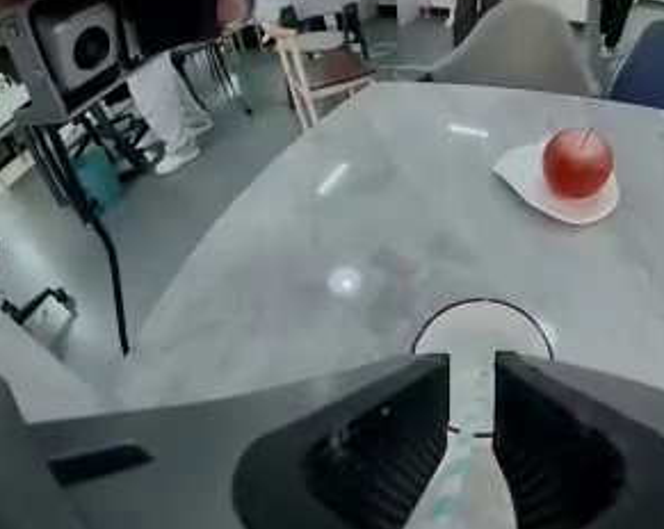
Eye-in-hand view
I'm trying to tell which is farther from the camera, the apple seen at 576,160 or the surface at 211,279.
surface at 211,279

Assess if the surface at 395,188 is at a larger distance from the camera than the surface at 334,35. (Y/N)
N

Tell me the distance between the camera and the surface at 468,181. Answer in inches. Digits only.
15.2

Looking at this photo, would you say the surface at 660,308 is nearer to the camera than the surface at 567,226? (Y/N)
Y

